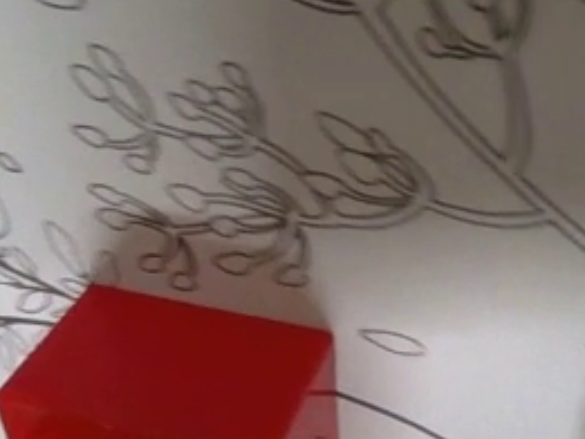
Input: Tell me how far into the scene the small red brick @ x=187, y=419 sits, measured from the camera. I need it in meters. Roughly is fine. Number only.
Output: 0.09
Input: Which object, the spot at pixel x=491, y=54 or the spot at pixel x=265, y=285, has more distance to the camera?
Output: spot at pixel x=265, y=285
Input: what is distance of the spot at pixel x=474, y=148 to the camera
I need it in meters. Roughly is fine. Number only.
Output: 0.08
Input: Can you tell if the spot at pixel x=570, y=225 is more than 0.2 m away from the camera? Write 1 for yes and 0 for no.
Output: 0
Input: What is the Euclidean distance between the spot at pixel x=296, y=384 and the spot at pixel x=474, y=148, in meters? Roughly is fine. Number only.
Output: 0.03
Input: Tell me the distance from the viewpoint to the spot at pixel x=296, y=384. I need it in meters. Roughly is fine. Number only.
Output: 0.09
